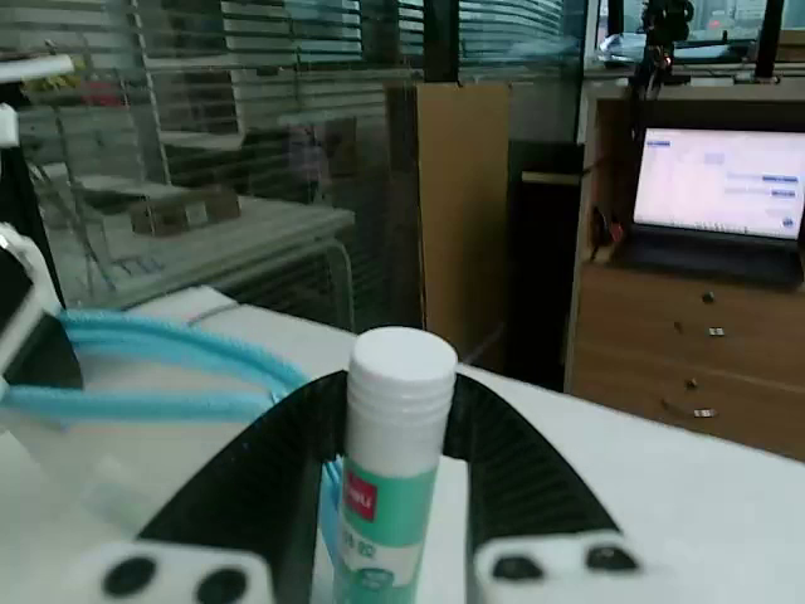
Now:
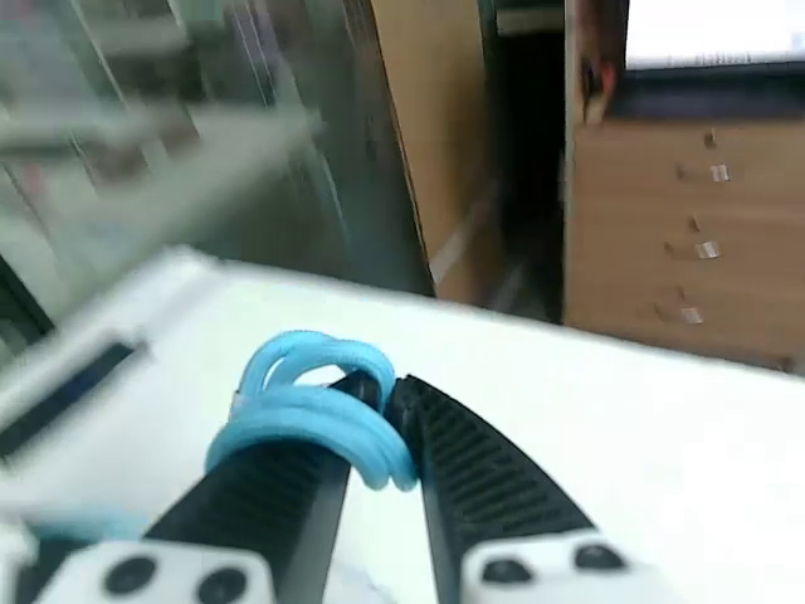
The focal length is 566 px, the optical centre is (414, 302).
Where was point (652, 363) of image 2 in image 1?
[642, 424]
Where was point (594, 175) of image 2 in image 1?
[597, 319]
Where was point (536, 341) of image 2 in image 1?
[531, 391]
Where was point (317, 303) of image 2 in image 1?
[323, 336]
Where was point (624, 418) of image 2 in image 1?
[611, 461]
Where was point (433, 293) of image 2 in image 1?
hidden
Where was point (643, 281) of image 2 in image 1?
hidden
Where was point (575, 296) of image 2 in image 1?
hidden
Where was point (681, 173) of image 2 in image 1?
[679, 329]
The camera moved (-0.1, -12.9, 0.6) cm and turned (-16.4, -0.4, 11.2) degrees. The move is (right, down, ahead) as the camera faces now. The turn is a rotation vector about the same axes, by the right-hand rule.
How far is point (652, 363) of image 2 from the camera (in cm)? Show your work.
Same point in image 1: (642, 424)
Lens distortion: small
With the camera's turn undone = (642, 424) rotated by (16.4, 0.4, -11.2) degrees = (648, 215)
Parallax in y = 215 - 363 = -148 px
Pixels from centre = 215 - 302 = -87 px
Depth = (focal length * move down - pixels from centre * move ahead) / parallax = (566 * (-12.9) - (-87) * 0.6) / (-148) = (-7301.4 - (-52.2)) / (-148) = -7249.2 / (-148) = 49.0 cm
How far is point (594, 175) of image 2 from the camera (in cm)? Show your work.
Same point in image 1: (597, 319)
Lens distortion: small
With the camera's turn undone = (597, 319) rotated by (16.4, 0.4, -11.2) degrees = (593, 116)
Parallax in y = 116 - 175 = -59 px
Pixels from centre = 116 - 302 = -186 px
Depth = (focal length * move down - pixels from centre * move ahead) / parallax = (566 * (-12.9) - (-186) * 0.6) / (-59) = (-7301.4 - (-111.6)) / (-59) = -7189.8 / (-59) = 121.9 cm
